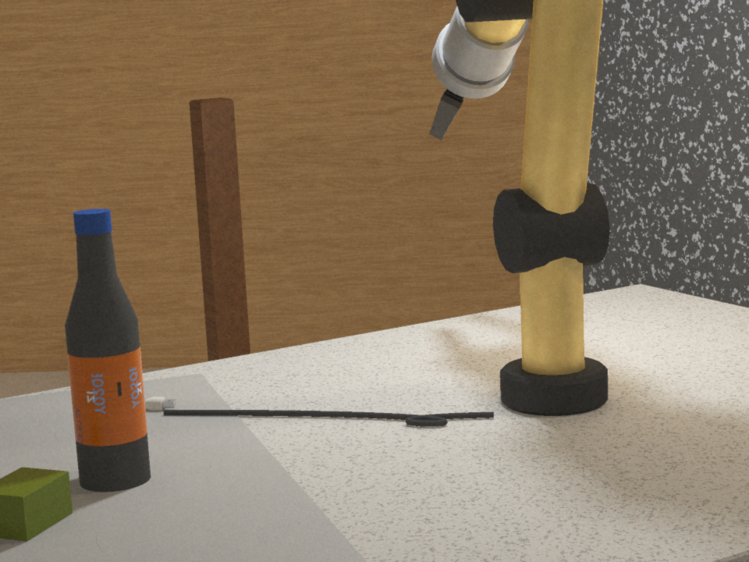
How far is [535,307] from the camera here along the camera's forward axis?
1310mm

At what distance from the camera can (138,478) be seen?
1.163 meters

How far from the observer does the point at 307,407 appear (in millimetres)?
1375

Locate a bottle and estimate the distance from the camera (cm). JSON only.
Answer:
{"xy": [104, 366], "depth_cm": 113.3}

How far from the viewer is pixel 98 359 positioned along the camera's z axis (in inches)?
44.54

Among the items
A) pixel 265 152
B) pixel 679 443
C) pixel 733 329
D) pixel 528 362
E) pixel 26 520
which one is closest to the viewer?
pixel 26 520

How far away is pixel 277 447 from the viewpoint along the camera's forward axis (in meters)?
1.252

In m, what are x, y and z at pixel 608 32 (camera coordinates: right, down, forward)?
(0.394, -0.417, 2.331)

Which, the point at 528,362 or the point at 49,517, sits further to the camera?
the point at 528,362

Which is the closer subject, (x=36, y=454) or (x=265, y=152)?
(x=36, y=454)

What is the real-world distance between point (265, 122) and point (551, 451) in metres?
3.612

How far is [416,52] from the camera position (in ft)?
15.216

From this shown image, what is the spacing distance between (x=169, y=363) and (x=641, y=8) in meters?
2.978

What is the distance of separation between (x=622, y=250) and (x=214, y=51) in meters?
2.589

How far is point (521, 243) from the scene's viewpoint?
1.278 meters

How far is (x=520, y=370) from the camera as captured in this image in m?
1.339

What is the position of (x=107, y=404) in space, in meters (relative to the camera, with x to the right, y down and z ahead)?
(-0.219, 0.102, 1.139)

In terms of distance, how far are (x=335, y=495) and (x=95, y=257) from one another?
27.5 cm
